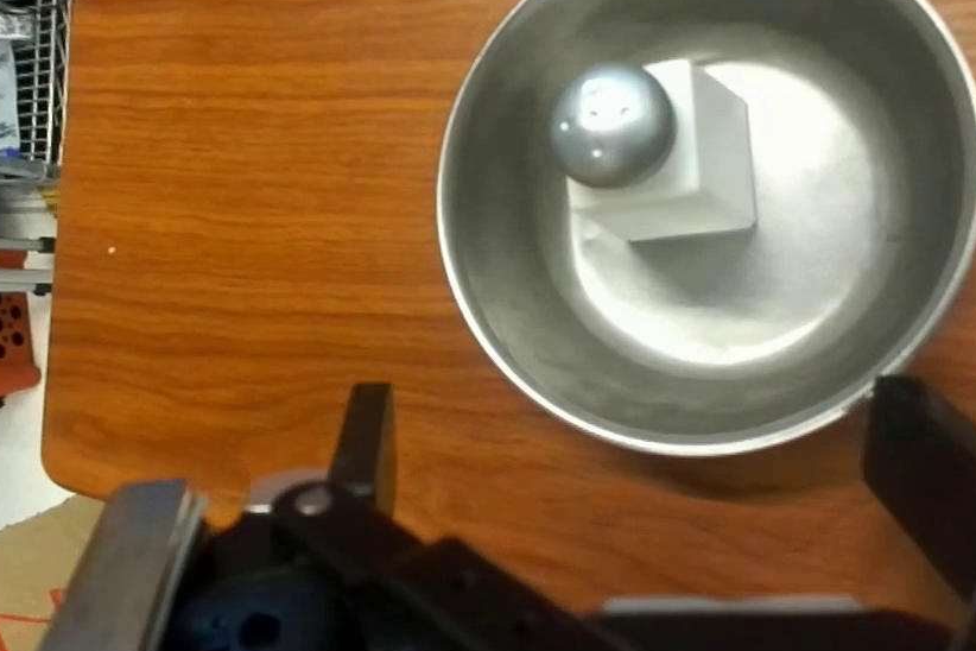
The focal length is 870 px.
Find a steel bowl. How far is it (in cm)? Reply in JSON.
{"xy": [697, 345], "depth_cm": 24.0}
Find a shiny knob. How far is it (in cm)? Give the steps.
Location: (613, 111)
Edges: (562, 167), (662, 87)
Span in pixels = √((662 − 562)² + (167 − 87)²) = 128 px
Real span ≈ 2.5 cm
Distance = focal length × real span / span in pixels = 870 × 2.5 / 128 = 17.0 cm
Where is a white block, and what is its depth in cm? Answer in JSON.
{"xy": [692, 200], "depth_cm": 19.1}
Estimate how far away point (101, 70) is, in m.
0.343
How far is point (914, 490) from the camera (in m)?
0.145
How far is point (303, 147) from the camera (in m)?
0.302
